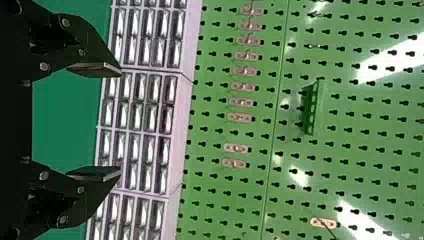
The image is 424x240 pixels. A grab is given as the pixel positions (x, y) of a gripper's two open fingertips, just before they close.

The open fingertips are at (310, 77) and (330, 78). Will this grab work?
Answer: No

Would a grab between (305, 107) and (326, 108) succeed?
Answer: Yes

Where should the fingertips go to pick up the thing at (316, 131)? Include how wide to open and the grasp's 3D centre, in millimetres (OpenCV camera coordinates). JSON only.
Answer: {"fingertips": [[305, 91], [326, 111]], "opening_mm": 83, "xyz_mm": [298, -60, 622]}

